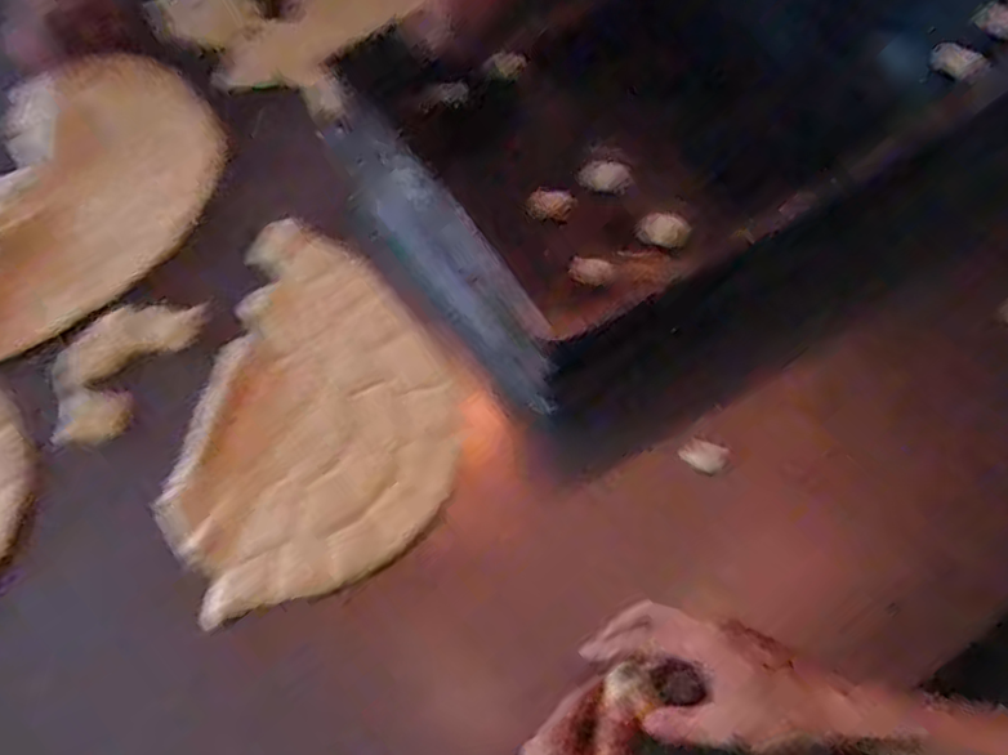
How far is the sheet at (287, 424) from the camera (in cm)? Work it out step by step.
Edges: (346, 246), (204, 630)
True span ≈ 35.1 cm
Span in pixels = √((346 - 204)² + (630 - 246)²) = 409 px
Focal length ≈ 800 px
Depth = focal length × true span / span in pixels = 800 × 35.1 / 409 = 68.7 cm
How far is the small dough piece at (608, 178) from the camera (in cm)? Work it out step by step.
Edges: (577, 176), (632, 176)
True span ≈ 4.8 cm
Span in pixels = 632 - 577 = 55 px
Depth = focal length × true span / span in pixels = 800 × 4.8 / 55 = 69.8 cm
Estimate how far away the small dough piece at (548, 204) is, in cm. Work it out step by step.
Edges: (526, 201), (573, 207)
True span ≈ 4.1 cm
Span in pixels = √((573 - 526)² + (207 - 201)²) = 47 px
Depth = focal length × true span / span in pixels = 800 × 4.1 / 47 = 69.8 cm
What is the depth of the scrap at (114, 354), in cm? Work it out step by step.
Edges: (161, 305), (53, 443)
True span ≈ 15.8 cm
Span in pixels = √((161 - 53)² + (443 - 305)²) = 175 px
Depth = focal length × true span / span in pixels = 800 × 15.8 / 175 = 72.2 cm
